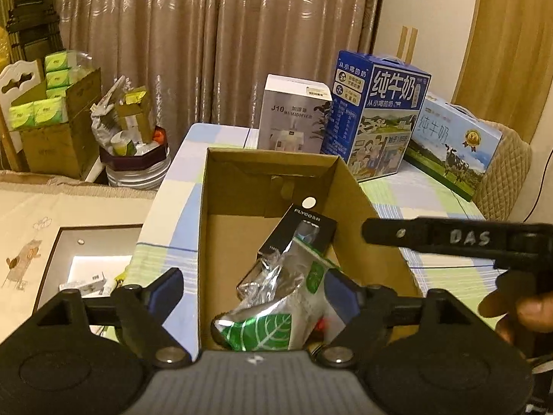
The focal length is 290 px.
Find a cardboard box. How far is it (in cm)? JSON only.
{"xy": [378, 94], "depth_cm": 48.4}
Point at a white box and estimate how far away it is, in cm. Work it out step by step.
Position in the image: (295, 111)
Edge pixels: (261, 111), (327, 121)
Size in the image = sqrt((327 - 261)**2 + (121 - 111)**2) = 67 px
Physical size ~ 13.1 cm
Distance = focal length * physical size / size in the image = 290 * 13.1 / 67 = 56.7 cm
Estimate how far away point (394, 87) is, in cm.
49.1
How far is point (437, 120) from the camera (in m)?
0.638
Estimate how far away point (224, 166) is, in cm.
42.9
